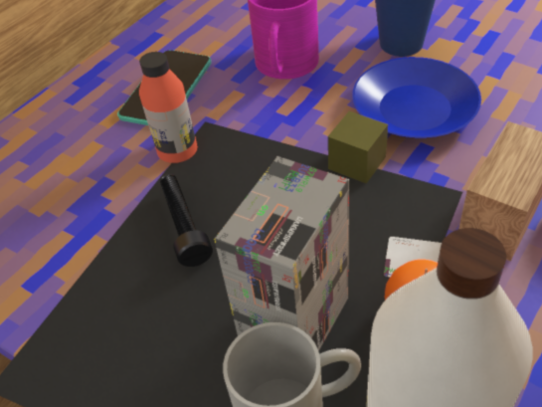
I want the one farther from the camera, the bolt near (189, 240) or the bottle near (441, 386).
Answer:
The bolt.
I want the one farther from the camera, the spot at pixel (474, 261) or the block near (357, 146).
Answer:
The block near (357, 146).
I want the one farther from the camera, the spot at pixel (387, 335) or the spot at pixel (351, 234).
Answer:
The spot at pixel (351, 234).
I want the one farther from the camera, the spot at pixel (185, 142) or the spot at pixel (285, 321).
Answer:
The spot at pixel (185, 142).
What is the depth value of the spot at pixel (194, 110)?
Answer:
0.870 metres.
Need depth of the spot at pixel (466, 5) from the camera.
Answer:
0.993 metres.
